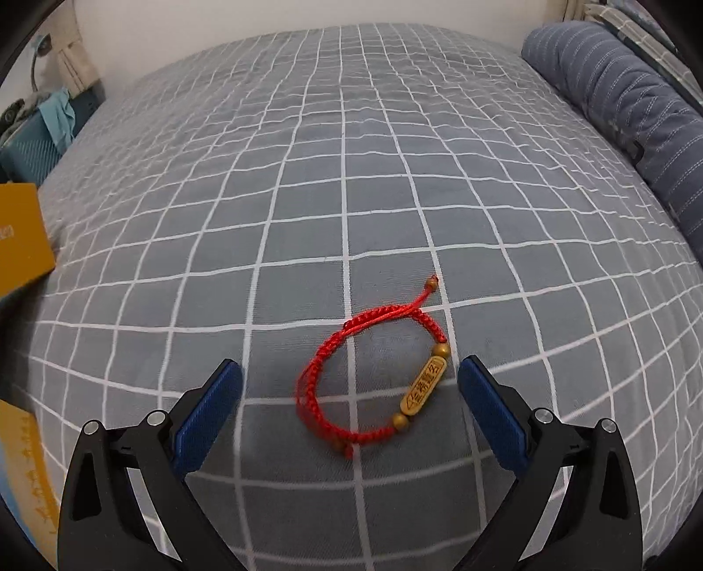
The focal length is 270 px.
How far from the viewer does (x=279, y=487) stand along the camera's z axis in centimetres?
8.4

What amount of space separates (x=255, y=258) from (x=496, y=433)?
0.146 m

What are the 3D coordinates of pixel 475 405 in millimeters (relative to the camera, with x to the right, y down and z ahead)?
(48, 45, 89)

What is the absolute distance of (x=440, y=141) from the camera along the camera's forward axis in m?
0.225

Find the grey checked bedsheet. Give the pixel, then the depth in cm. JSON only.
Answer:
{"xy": [308, 175], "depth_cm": 19.3}

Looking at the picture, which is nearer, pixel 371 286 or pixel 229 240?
pixel 371 286

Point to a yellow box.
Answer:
[19,236]

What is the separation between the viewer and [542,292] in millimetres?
130

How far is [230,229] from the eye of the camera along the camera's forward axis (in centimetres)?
16.5

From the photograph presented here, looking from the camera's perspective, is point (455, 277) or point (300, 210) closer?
point (455, 277)

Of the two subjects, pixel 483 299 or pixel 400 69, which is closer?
pixel 483 299

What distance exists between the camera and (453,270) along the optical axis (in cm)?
14.1

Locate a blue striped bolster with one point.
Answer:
[624,110]

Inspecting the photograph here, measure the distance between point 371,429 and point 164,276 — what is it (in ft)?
0.501

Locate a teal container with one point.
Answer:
(30, 149)

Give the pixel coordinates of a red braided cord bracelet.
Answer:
(327,373)

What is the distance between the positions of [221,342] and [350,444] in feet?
0.256

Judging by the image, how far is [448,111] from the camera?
27.3 cm

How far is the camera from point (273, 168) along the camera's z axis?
0.667 feet

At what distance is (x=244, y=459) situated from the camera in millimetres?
91

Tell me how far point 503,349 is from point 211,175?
257 mm

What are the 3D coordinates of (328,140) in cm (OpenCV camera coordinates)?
(-1.9, -13.7, 22.5)
